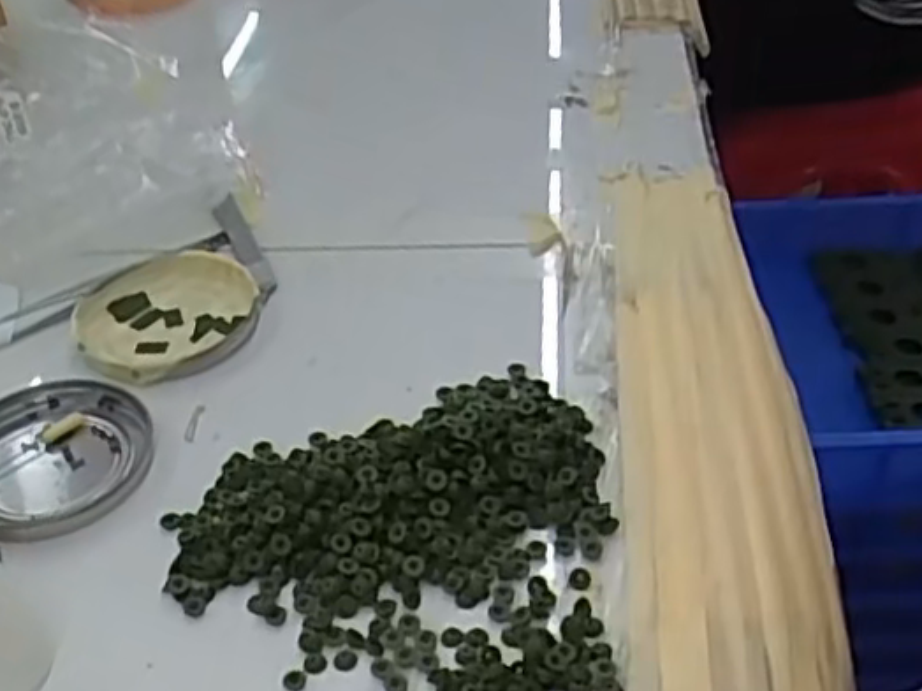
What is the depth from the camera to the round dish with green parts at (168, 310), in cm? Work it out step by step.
Opposite edges: (83, 358), (256, 279)
Physical size across the line of sight ~ 8.3 cm
Apparent size = sqrt((256 - 83)**2 + (358 - 279)**2) = 190 px
Focal length ~ 1080 px
Depth = focal length * physical size / apparent size = 1080 * 8.3 / 190 = 47.2 cm
